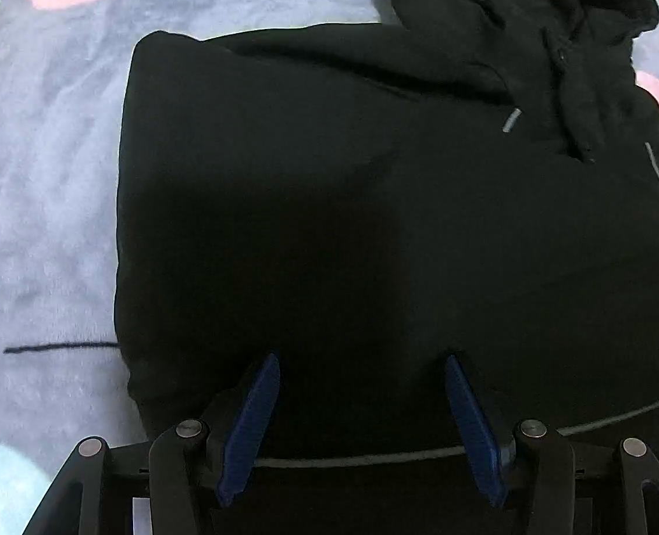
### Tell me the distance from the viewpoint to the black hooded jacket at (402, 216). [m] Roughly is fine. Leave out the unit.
0.12

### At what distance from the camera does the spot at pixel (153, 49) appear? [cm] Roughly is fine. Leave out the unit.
12

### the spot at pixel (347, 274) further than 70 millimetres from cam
yes

